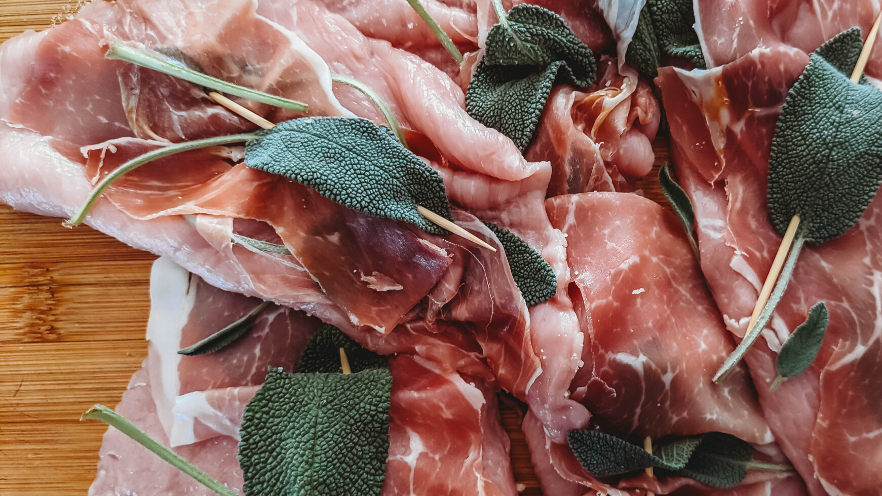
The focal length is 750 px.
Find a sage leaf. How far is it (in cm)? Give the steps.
Location: (823, 161)
Edges: (720, 379), (860, 34)
Size in pixels = sqrt((860 - 720)**2 + (379 - 34)**2) = 372 px
Physical size ~ 7.1 cm
Depth = focal length * physical size / size in pixels = 750 * 7.1 / 372 = 14.3 cm
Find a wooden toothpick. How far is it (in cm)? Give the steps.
Location: (796, 220)
Edges: (746, 332), (880, 11)
Size in pixels = sqrt((880 - 746)**2 + (332 - 11)**2) = 348 px
Physical size ~ 6.7 cm
Depth = focal length * physical size / size in pixels = 750 * 6.7 / 348 = 14.4 cm
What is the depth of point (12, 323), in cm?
16.0
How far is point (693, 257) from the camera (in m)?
0.158
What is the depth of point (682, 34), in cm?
15.6
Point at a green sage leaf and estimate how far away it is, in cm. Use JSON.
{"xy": [316, 461], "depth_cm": 13.5}
